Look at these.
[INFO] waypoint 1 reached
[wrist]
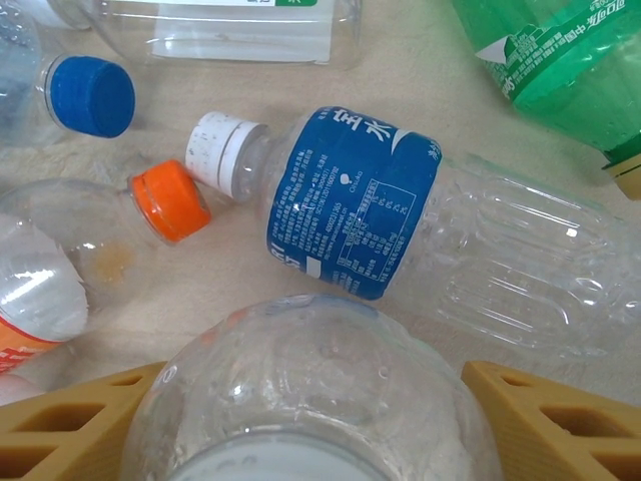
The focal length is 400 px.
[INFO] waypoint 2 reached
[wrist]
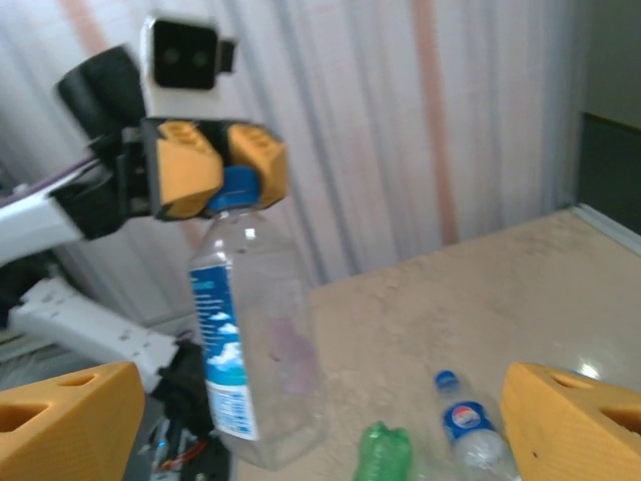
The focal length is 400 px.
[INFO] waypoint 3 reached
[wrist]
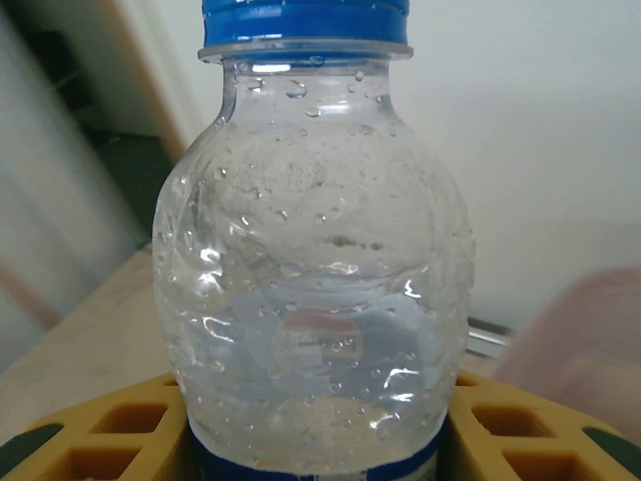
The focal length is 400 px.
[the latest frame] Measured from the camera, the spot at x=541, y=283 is 54.6 cm away.
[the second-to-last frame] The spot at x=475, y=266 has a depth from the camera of 74.5 cm.
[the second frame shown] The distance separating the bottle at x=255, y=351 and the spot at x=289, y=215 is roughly 61.3 cm.
